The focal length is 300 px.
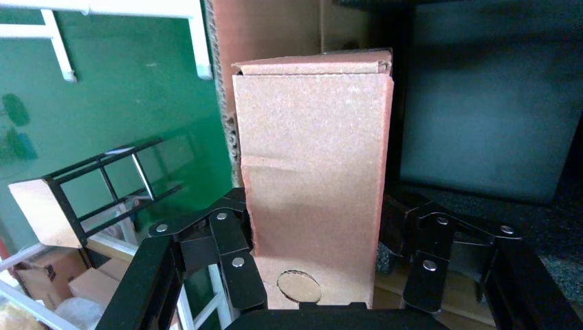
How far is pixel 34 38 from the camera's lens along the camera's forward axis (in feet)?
5.87

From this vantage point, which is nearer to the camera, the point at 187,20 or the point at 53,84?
the point at 187,20

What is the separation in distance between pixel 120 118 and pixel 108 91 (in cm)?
16.6

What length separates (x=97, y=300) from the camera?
1.22 meters

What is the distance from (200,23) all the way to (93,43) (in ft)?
2.56

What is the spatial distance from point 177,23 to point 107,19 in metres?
0.45

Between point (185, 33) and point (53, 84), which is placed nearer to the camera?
point (185, 33)

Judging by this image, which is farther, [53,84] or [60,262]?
[53,84]

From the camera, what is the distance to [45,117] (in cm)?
219.4

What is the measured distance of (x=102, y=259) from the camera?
1.50 metres

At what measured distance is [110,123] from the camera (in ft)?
6.05

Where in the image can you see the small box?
(313, 179)

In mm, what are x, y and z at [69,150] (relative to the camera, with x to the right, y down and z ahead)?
(-1716, -136, 2280)

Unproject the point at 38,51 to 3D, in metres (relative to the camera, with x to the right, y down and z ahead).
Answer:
(-1.565, -0.721, 1.831)

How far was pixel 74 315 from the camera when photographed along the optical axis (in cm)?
118.2

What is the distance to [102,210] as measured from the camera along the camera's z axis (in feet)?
5.74

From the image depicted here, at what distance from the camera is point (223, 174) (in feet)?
5.19

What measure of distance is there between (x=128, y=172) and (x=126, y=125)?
34.7 centimetres
